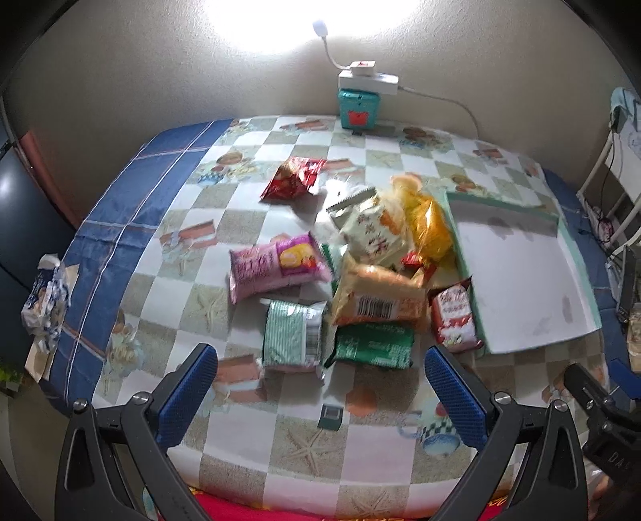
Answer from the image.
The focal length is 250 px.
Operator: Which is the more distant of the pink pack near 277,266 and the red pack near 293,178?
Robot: the red pack
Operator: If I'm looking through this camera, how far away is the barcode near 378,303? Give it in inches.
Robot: It's roughly 8.4 in from the lens.
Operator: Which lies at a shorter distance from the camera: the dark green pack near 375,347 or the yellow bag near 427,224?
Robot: The dark green pack is nearer.
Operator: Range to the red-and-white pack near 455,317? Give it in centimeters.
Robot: I'd say 21.7 cm.
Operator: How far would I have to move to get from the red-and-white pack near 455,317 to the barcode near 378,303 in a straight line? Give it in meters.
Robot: Estimated: 0.085 m.
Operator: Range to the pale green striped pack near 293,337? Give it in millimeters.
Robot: Looks like 217 mm.
